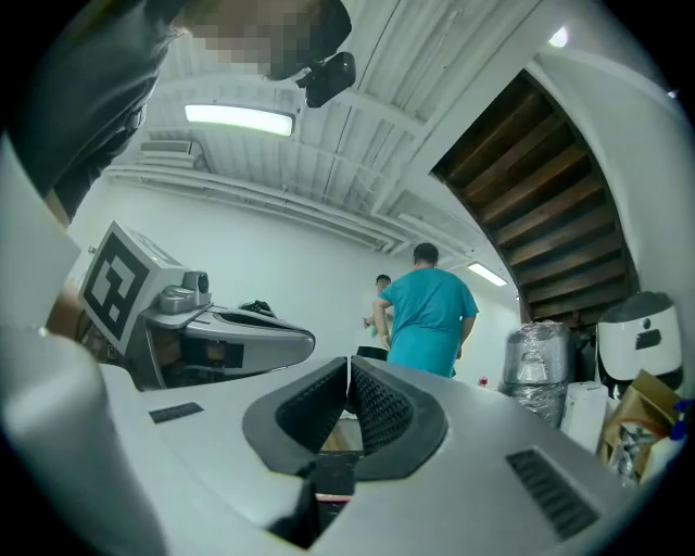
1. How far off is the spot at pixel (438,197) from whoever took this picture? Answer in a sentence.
The spot at pixel (438,197) has a depth from the camera of 4.6 ft.
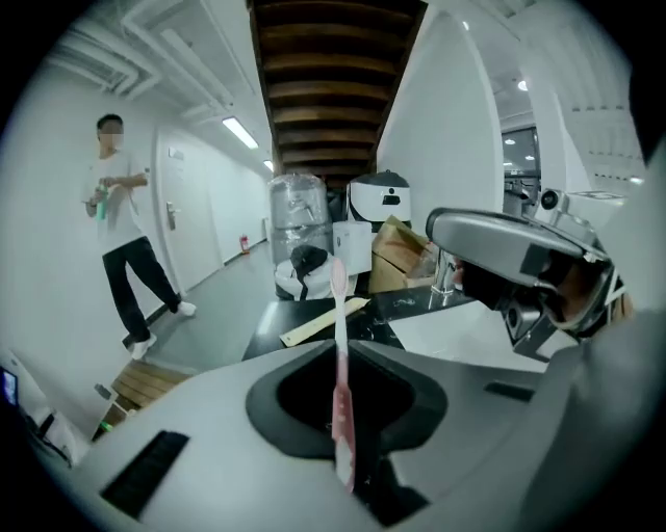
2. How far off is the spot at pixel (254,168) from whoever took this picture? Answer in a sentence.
The spot at pixel (254,168) has a depth from the camera of 11.0 ft.
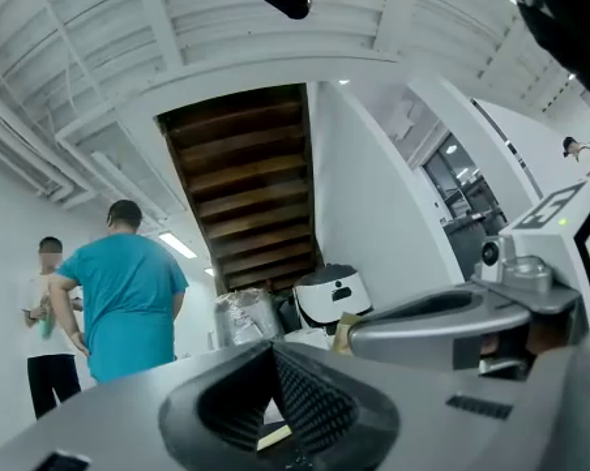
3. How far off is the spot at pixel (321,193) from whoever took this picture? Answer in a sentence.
The spot at pixel (321,193) has a depth from the camera of 6.8 ft.
